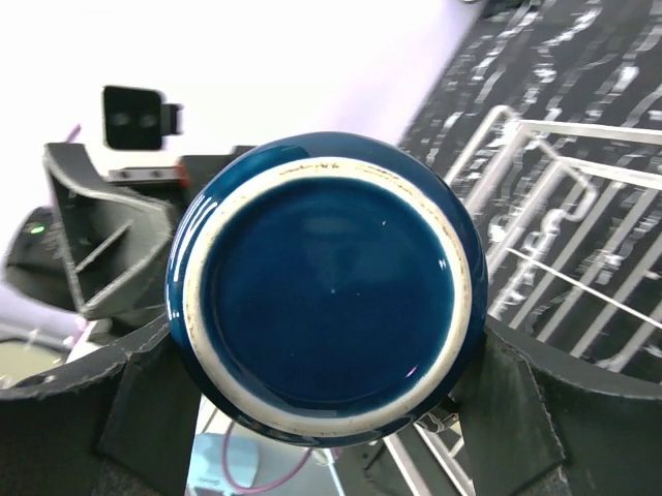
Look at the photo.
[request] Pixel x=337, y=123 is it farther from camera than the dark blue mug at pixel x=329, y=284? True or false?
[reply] true
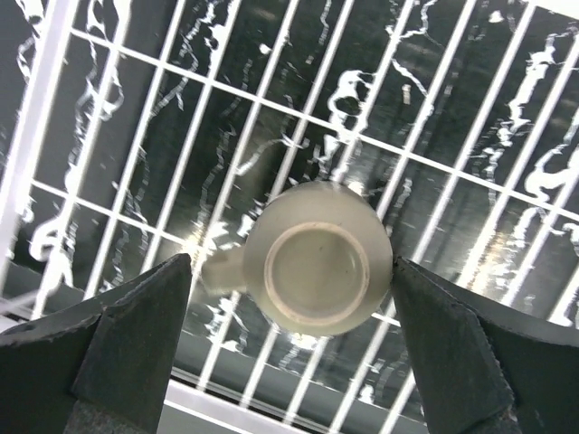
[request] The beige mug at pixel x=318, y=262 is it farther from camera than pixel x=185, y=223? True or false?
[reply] false
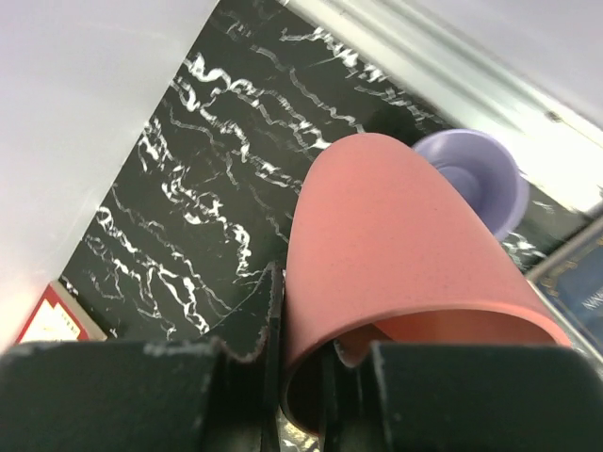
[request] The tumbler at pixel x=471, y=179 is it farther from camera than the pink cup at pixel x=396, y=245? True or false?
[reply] true
